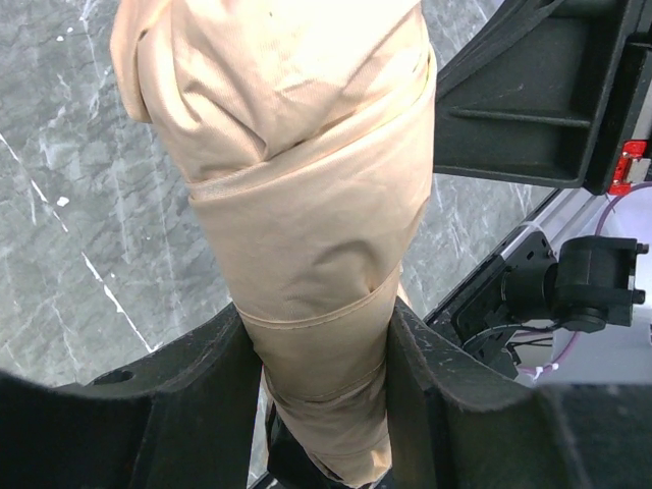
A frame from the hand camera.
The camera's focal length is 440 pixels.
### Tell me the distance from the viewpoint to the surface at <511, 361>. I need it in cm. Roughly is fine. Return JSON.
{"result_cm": 50}

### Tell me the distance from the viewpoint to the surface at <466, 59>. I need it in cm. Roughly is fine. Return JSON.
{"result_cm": 15}

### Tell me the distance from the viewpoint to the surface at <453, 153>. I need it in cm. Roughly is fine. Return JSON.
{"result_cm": 17}

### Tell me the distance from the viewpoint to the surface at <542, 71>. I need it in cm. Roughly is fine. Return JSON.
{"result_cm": 15}

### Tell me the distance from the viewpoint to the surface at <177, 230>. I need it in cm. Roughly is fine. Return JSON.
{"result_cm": 35}

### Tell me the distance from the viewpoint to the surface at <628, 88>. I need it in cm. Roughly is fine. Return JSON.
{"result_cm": 14}

